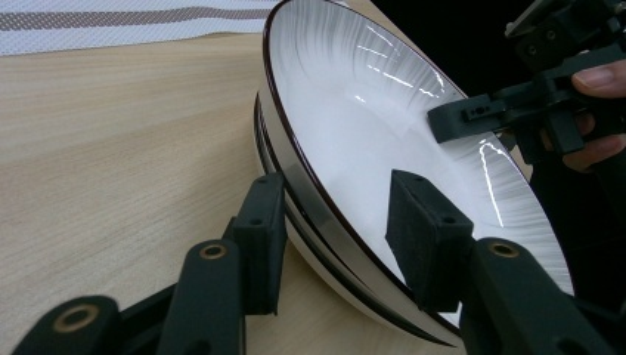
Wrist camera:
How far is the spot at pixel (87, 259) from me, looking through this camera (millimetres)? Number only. 108
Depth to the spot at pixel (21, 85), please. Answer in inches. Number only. 5
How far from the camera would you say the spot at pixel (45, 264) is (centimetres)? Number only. 10
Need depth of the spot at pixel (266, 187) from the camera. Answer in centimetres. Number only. 9
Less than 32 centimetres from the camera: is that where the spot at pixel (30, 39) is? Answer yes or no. yes
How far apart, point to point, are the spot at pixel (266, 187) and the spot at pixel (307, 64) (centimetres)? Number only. 12
